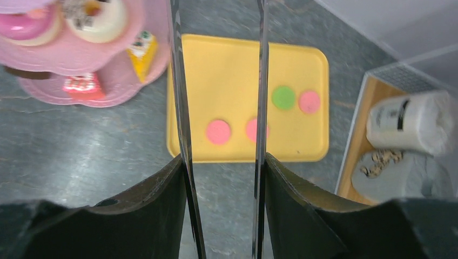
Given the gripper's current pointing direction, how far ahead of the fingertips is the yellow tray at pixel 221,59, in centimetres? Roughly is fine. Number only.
29

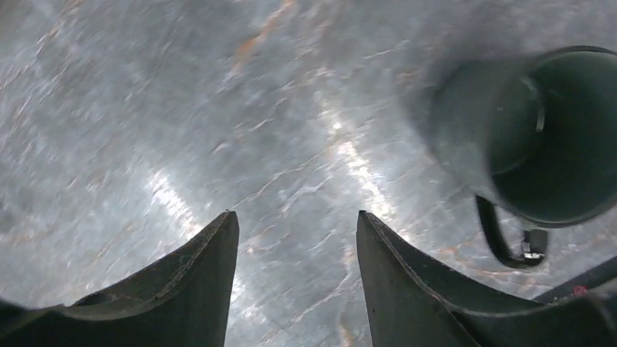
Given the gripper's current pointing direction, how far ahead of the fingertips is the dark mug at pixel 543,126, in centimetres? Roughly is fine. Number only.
11

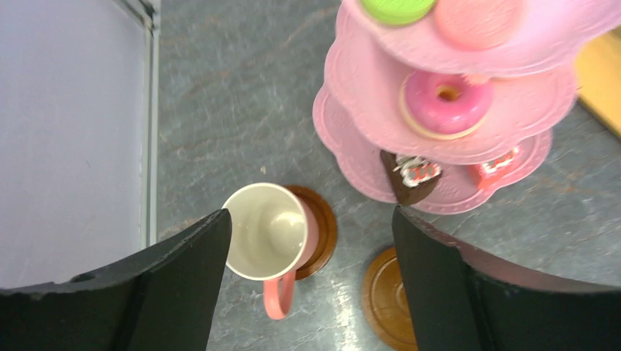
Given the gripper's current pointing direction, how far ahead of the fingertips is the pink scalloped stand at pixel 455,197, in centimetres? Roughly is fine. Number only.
12

